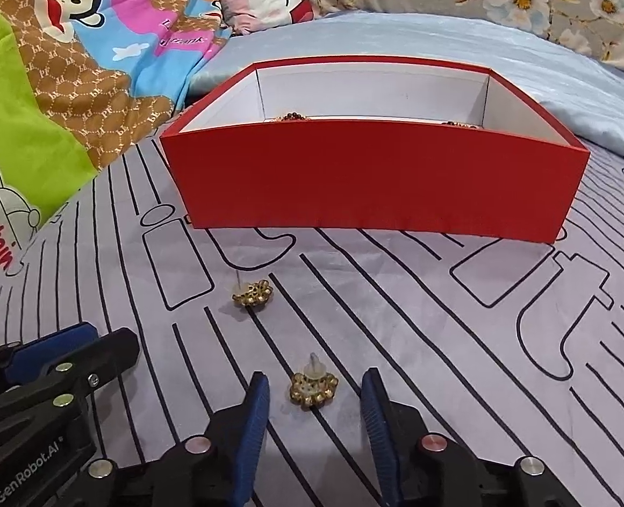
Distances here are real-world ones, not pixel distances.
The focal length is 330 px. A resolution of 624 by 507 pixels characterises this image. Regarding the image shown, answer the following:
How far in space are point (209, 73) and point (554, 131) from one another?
433 mm

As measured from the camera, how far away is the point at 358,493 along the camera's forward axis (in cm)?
9.2

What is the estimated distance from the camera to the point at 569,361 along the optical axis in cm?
11.3

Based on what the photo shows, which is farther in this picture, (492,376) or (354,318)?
(354,318)

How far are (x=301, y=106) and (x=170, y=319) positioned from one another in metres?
0.25

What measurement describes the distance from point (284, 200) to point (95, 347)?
11.9 centimetres

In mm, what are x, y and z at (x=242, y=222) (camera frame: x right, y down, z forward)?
(-41, -19, 195)

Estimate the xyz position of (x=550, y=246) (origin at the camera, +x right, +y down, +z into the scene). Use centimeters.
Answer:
(14.3, -0.9, 16.5)

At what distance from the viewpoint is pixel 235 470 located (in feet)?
0.21

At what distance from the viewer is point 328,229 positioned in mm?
188

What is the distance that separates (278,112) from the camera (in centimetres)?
32.1

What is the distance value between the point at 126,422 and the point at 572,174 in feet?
0.82

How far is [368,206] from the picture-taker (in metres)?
0.17

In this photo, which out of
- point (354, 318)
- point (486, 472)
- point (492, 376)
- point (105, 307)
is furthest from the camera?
point (105, 307)

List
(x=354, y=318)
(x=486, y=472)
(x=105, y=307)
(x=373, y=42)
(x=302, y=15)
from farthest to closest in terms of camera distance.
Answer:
(x=302, y=15)
(x=373, y=42)
(x=105, y=307)
(x=354, y=318)
(x=486, y=472)

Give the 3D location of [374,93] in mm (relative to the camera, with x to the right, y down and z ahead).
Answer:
(59, -156, 293)

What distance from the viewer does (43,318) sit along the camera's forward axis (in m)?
0.16

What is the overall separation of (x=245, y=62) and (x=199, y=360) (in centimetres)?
44.1

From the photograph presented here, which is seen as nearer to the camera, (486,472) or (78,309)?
(486,472)

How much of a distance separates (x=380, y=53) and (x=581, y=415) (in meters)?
0.47

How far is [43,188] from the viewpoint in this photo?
258mm

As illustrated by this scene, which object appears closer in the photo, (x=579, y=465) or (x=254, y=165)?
(x=579, y=465)

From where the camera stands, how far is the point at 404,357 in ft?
0.42
